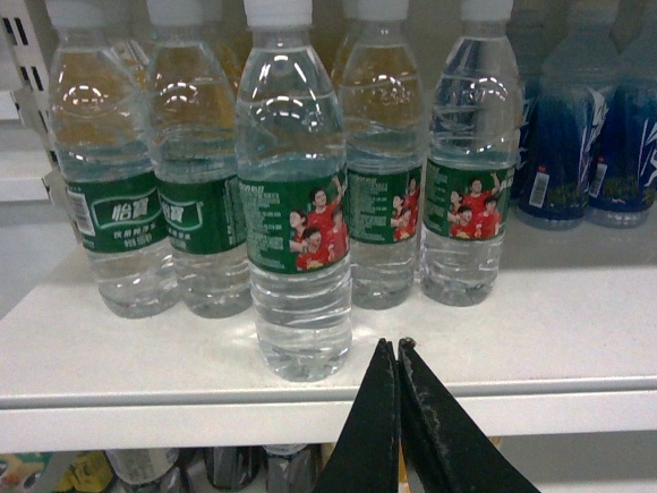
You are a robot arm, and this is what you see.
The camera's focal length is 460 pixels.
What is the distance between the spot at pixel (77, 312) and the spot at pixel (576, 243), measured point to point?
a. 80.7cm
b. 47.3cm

b.

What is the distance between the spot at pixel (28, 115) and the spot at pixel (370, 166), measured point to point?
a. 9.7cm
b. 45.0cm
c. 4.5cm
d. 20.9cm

b.

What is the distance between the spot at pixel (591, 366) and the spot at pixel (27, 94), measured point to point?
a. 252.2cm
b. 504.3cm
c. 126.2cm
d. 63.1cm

d.

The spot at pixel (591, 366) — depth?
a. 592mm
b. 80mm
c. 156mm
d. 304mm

d.

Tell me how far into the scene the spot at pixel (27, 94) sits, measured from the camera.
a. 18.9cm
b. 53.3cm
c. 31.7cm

b.

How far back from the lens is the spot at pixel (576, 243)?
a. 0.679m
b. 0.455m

b.

